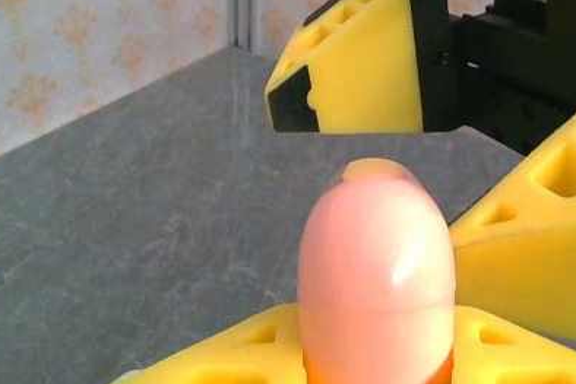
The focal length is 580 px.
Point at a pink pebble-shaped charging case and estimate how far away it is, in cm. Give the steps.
Pixel: (377, 286)
Endpoints: (298, 317), (453, 317)
Apparent size = 453 - 298 = 155 px
Real size: about 1.9 cm
Depth = focal length * real size / apparent size = 580 * 1.9 / 155 = 7.1 cm
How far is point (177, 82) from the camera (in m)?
0.77
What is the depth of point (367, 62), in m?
0.19
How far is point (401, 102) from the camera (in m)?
0.20
